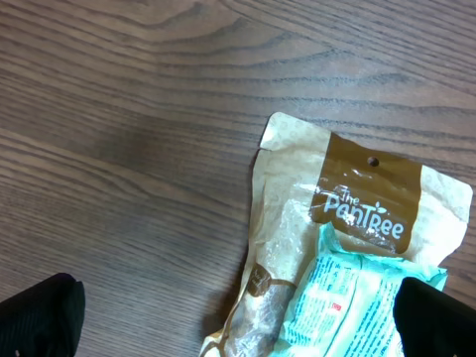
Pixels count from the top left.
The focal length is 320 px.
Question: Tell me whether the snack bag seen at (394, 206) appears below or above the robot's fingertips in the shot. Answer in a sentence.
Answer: In the shot, the snack bag seen at (394, 206) is above the robot's fingertips.

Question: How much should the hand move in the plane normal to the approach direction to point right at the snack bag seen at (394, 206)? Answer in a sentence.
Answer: It's 0.106 m right and 0.036 m down in the gripper's frame.

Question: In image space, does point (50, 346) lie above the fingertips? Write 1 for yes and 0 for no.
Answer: 0.

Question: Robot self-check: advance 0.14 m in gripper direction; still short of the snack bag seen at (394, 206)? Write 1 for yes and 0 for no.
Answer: 0

